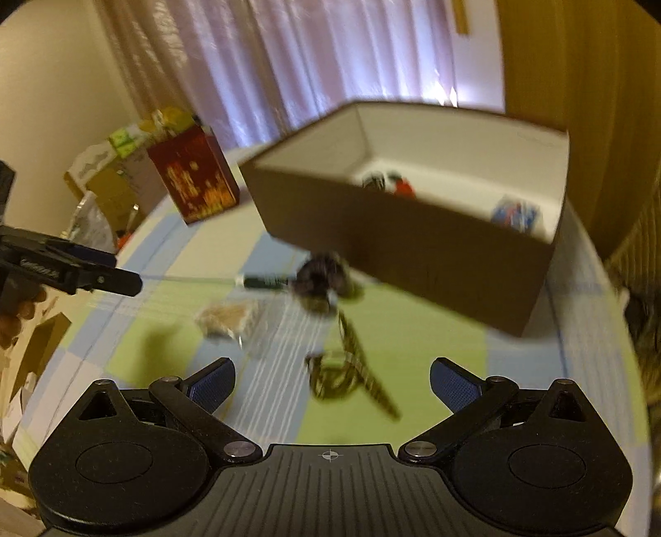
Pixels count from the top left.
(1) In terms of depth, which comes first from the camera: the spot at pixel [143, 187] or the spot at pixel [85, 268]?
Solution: the spot at pixel [85, 268]
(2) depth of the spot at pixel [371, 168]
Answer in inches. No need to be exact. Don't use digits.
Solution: nineteen inches
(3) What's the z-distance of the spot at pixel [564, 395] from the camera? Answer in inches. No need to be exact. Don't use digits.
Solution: three inches
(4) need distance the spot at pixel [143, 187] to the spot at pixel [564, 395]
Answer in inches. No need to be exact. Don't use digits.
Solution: fifty-seven inches
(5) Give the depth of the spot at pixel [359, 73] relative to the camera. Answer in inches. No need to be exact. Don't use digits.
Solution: forty-eight inches
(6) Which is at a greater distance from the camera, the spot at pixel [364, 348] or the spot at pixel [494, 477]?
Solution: the spot at pixel [364, 348]
